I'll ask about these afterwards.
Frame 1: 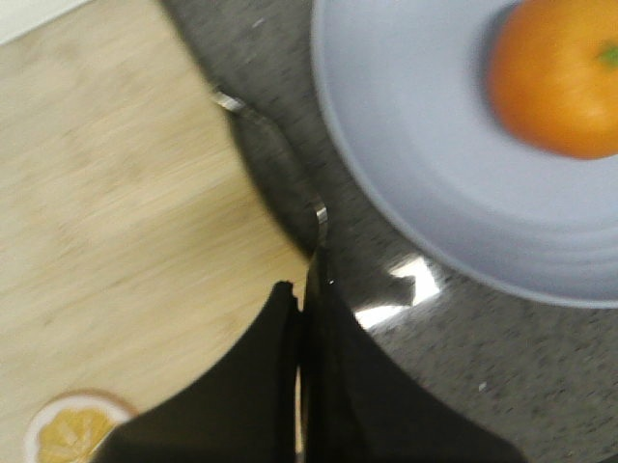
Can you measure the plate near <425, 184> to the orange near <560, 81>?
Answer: 0.071 metres
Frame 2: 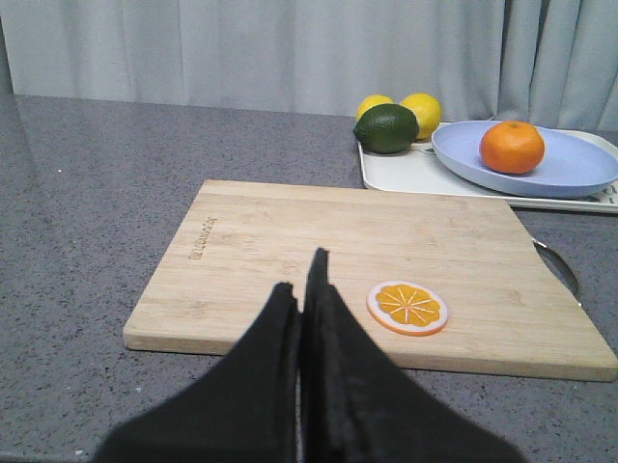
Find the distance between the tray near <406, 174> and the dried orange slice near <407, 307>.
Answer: 0.288 metres
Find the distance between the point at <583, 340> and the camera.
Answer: 0.332 metres
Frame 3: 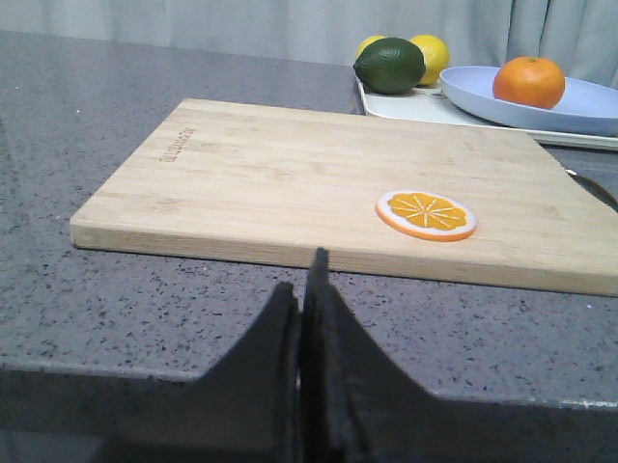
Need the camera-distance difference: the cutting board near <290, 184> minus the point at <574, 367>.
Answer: 0.100 metres
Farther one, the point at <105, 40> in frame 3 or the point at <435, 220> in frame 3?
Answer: the point at <105, 40> in frame 3
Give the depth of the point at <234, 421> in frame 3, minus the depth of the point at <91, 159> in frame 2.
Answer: -0.533 metres
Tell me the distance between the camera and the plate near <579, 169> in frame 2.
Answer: 0.622 metres
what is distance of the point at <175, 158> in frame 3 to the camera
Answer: 0.327 metres
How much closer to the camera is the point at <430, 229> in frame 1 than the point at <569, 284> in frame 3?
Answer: 0.036 metres
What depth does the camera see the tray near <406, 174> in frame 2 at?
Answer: 0.604 metres
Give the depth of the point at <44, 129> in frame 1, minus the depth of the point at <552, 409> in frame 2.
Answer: -0.072 metres
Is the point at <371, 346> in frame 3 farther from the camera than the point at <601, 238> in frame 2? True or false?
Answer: false
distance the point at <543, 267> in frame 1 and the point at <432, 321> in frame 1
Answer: 0.057 metres
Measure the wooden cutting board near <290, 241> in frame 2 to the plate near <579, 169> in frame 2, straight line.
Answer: 0.428 metres
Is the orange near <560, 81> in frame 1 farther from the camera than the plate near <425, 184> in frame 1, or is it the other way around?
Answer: the plate
